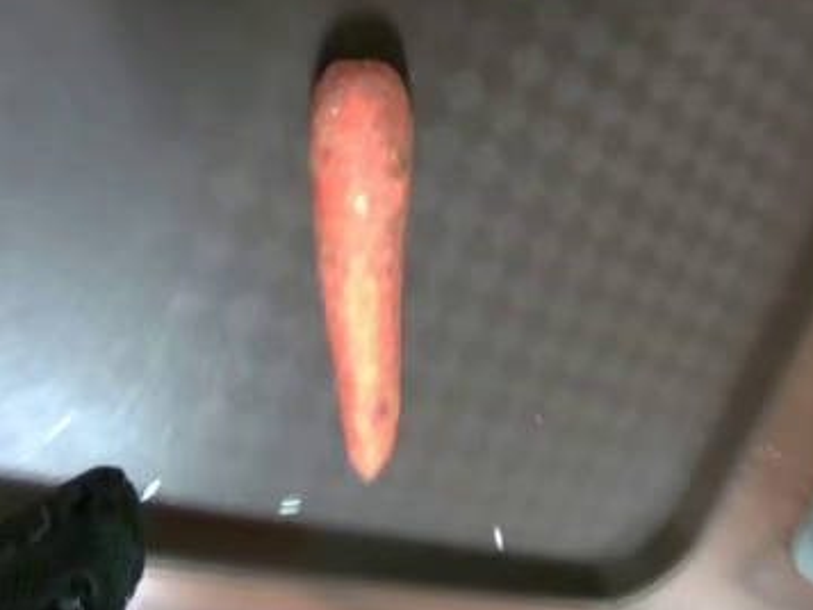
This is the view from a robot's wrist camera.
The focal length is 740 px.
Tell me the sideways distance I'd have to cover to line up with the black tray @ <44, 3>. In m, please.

left 0.106 m

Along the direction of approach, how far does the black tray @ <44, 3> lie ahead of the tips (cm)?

11.7 cm

